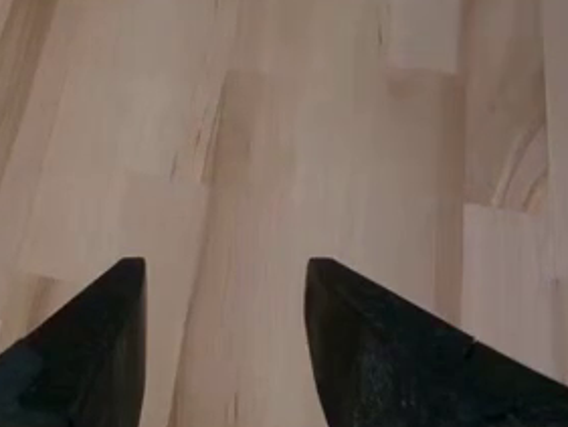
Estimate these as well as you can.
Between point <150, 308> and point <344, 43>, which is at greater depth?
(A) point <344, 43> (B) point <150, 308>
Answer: A
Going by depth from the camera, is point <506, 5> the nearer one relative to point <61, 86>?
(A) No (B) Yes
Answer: A
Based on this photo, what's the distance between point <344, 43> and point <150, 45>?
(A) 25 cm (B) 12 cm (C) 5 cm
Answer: B
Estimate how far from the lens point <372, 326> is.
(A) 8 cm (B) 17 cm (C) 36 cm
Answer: A
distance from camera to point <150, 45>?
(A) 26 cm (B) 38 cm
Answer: B
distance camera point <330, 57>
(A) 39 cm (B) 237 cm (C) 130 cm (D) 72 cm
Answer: A
